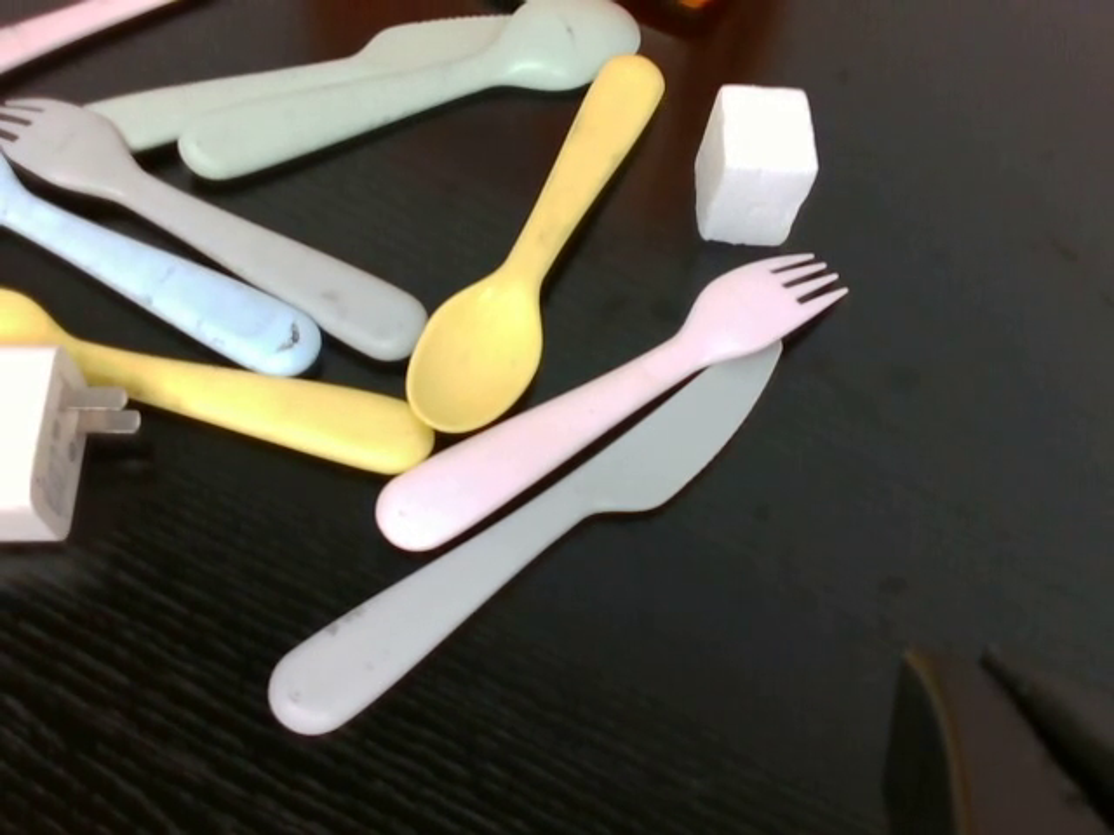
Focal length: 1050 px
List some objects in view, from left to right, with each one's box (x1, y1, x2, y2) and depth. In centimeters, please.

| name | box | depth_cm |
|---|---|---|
| yellow plastic utensil | [0, 291, 433, 475] | 28.1 |
| white power adapter | [0, 346, 139, 543] | 25.8 |
| gray plastic knife | [87, 16, 508, 151] | 32.4 |
| gray plastic knife | [268, 343, 782, 736] | 25.3 |
| pink plastic fork | [376, 254, 848, 551] | 31.0 |
| yellow plastic utensil | [407, 56, 663, 433] | 29.5 |
| white block | [695, 85, 818, 245] | 30.4 |

